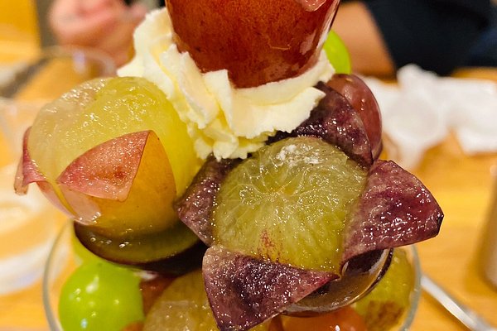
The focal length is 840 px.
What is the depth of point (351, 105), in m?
0.144
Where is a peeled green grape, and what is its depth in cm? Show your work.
Location: (108, 123)
Endpoints: (33, 125), (185, 125)
Span in the image = 185 − 33 = 152 px
Real span ≈ 2.5 cm
Distance from the camera = focal length × real span / span in the image = 840 × 2.5 / 152 = 13.8 cm
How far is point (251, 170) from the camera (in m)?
0.139
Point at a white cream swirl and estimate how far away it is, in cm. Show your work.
Location: (219, 98)
Endpoints: (132, 59), (298, 124)
Span in the image = √((298 − 132)² + (124 − 59)²) = 178 px
Real span ≈ 3.1 cm
Distance from the camera = focal length × real span / span in the image = 840 × 3.1 / 178 = 14.6 cm
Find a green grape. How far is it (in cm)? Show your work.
Location: (290, 203)
Endpoints: (214, 234), (366, 173)
Span in the image = √((366 − 214)² + (234 − 173)²) = 164 px
Real span ≈ 2.6 cm
Distance from the camera = focal length × real span / span in the image = 840 × 2.6 / 164 = 13.3 cm
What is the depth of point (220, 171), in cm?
14.3
